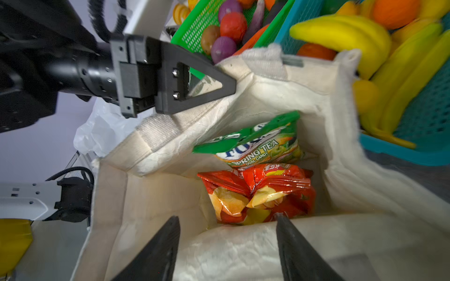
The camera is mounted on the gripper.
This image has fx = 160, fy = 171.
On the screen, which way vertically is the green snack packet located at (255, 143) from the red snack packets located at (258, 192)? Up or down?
up
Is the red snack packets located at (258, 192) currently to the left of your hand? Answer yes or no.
No.
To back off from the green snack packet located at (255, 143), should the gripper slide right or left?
left
